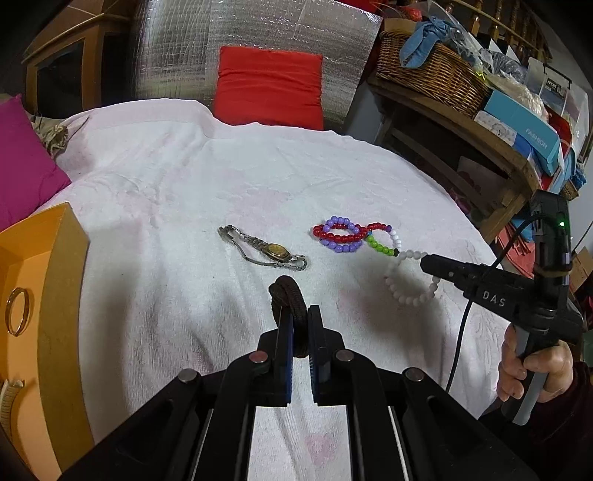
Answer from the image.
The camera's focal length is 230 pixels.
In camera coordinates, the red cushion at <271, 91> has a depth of 630 millimeters.
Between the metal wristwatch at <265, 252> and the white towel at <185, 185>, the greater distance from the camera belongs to the white towel.
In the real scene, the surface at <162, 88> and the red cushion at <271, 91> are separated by 475 millimeters, point to point.
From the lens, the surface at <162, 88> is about 623 millimeters away.
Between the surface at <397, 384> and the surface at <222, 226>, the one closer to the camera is the surface at <397, 384>.
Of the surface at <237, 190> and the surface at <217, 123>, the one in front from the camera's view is the surface at <237, 190>.
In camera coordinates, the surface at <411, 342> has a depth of 209 millimeters.
